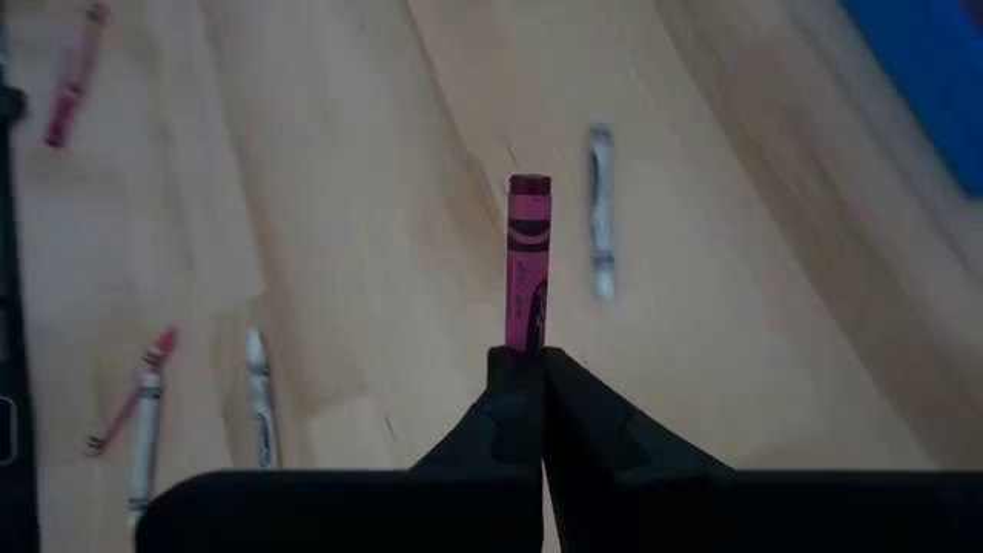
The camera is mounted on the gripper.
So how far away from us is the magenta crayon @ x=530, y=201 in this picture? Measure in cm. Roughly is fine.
about 10 cm
